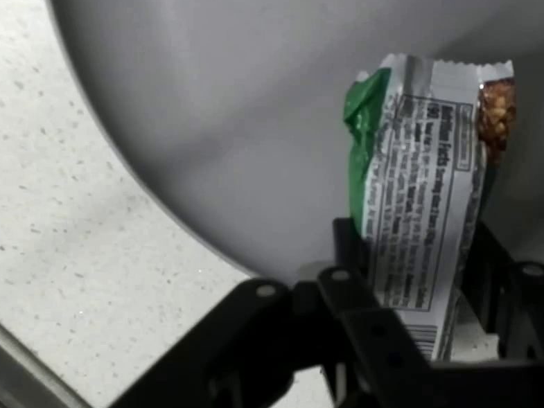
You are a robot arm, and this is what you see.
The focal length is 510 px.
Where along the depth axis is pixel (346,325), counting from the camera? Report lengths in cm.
about 9.8 cm

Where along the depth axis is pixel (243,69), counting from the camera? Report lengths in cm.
about 18.9 cm

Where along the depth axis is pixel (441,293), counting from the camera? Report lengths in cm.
about 15.1 cm

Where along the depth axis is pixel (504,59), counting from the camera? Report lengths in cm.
about 17.1 cm

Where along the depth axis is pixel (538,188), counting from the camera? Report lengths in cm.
about 18.7 cm

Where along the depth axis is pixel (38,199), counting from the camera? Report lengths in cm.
about 23.5 cm

